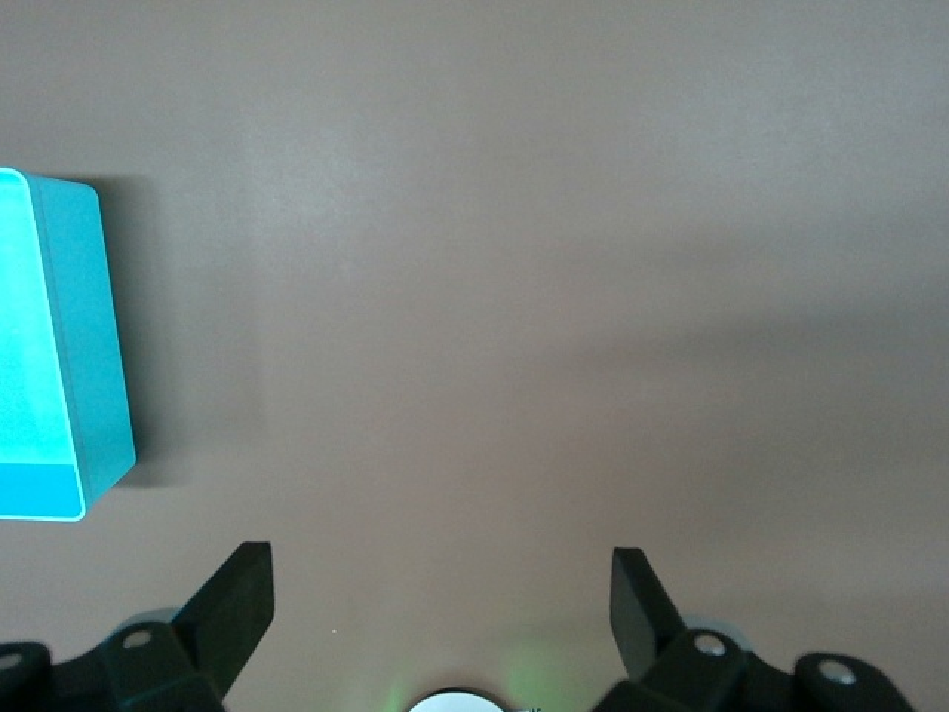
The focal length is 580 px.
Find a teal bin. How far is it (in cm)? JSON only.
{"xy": [45, 414], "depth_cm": 62.5}
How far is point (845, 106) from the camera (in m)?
0.530
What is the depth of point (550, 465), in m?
0.625
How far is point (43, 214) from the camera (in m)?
0.490
